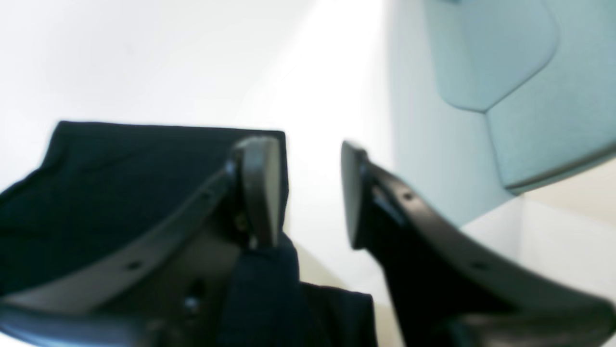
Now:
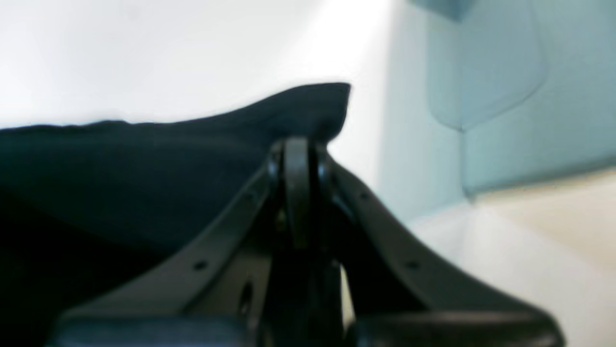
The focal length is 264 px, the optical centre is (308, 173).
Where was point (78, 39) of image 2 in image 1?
[86, 93]
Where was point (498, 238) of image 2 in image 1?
[560, 236]
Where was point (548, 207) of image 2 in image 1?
out of view
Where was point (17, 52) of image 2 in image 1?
[34, 113]
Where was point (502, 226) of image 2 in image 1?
[562, 221]
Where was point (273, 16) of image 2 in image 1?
[267, 37]
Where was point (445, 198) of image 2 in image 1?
[484, 197]
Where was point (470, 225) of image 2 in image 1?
[521, 225]
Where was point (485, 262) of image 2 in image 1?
[548, 266]
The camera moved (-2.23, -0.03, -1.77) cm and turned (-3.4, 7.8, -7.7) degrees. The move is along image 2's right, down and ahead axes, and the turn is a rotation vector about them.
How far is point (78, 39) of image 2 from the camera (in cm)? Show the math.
Match in image 1: (86, 93)
Lens distortion: small
With the camera's turn undone = (86, 93) rotated by (3.4, -7.8, 7.7) degrees = (26, 26)
Parallax in x = 26 − 78 = -52 px
Pixels from centre = 26 − 308 = -282 px
Depth = (focal length × move right − pixels from centre × move ahead) / parallax = (264 × (-2.23) − (-282) × (-1.77)) / (-52) = (-588.72 − 499.14) / (-52) = -1087.86 / (-52) = 20.9 cm
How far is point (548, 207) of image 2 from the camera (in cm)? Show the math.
Match in image 1: out of view, so can't triangulate
Depth by eye ≈ 36.9 cm
